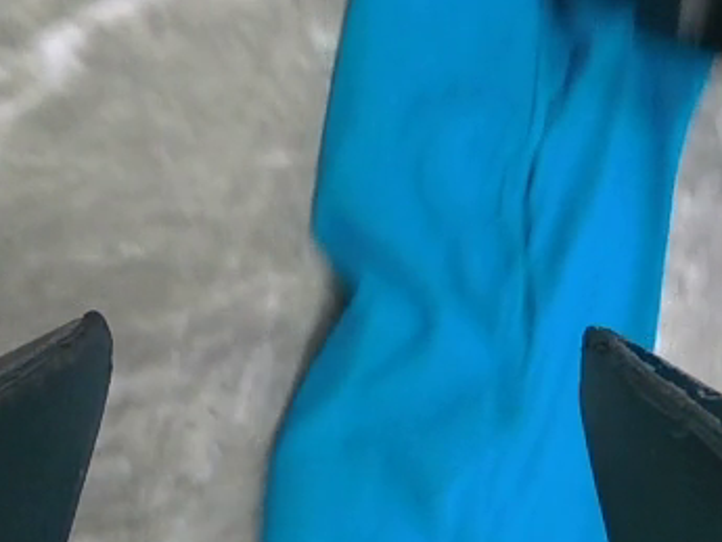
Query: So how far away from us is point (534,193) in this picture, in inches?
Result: 13.8 inches
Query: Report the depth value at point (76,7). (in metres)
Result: 0.229 metres
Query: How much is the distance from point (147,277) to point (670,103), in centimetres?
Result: 27.1 centimetres
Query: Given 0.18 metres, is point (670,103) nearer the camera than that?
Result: no
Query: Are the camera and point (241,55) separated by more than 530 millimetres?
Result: no
